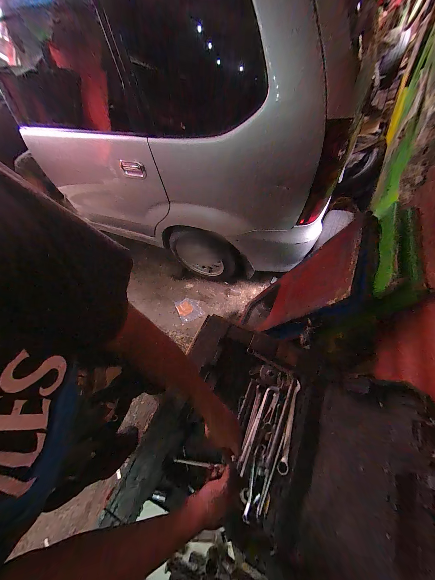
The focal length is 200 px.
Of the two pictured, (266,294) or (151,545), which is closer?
(151,545)

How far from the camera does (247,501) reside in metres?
0.538

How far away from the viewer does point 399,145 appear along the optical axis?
4.362ft

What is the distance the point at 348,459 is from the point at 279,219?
0.987m

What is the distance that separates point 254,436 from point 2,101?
6.828ft

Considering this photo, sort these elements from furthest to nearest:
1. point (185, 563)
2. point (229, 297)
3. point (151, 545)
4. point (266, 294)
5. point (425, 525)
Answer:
point (229, 297), point (266, 294), point (185, 563), point (425, 525), point (151, 545)

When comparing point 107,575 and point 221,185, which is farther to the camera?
point 221,185

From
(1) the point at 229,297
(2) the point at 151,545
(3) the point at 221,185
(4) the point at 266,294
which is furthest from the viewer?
(1) the point at 229,297

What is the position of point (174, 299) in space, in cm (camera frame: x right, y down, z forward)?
(-37.8, 8.2, 172.5)

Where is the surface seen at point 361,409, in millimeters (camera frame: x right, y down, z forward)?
(385, 319, 526)

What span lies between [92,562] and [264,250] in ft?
4.217

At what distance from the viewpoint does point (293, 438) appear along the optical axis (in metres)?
0.581

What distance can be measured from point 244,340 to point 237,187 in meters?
0.768

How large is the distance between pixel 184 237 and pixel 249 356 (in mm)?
1030

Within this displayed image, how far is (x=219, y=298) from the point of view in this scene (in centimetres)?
167.6

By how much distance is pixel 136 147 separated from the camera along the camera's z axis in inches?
46.11

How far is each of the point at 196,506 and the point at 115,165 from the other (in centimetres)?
170.9

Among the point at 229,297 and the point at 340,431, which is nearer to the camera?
the point at 340,431

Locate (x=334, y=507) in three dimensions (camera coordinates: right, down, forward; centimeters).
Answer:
(27.5, 51.1, 46.1)

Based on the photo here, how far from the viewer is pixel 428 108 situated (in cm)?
99.6

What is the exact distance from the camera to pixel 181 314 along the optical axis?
161.7cm

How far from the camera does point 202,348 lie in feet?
2.355

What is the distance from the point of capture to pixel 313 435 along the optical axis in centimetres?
56.9
